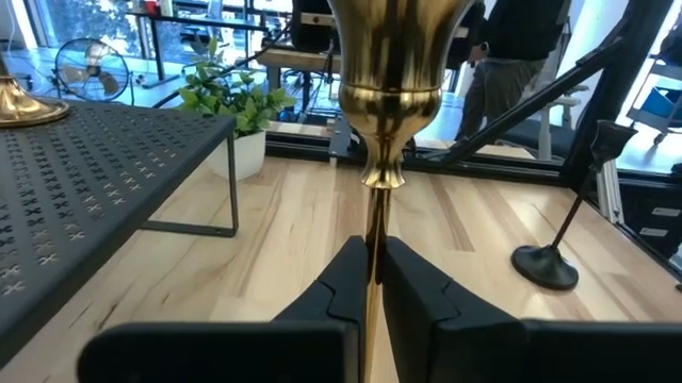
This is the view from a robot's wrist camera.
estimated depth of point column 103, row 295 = 307 mm
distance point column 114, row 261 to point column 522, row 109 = 590 mm
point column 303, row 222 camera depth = 437 mm
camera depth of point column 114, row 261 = 345 mm
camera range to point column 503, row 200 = 542 mm
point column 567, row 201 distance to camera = 560 mm
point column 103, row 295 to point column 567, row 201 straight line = 639 mm
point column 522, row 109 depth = 546 mm
